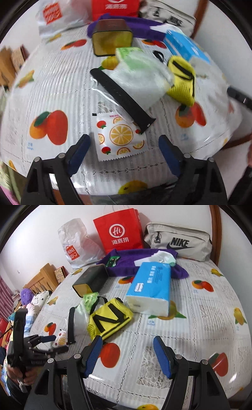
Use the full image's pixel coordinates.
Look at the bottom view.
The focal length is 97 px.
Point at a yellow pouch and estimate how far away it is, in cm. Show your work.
Pixel: (110, 318)
Edge pixels: (86, 328), (122, 302)
Apparent size = √((122 - 86)² + (328 - 302)²) = 44 px
Physical size ≈ 10.0 cm
Depth = focal length × physical size / apparent size = 97 × 10.0 / 44 = 22.0 cm
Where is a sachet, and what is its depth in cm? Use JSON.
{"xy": [60, 339], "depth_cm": 22.6}
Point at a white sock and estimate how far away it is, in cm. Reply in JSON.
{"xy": [163, 257], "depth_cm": 30.0}
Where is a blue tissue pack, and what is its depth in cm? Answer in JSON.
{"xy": [151, 287], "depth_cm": 18.7}
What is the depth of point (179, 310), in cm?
20.7
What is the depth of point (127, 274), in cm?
33.0
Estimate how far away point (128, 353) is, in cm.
17.5
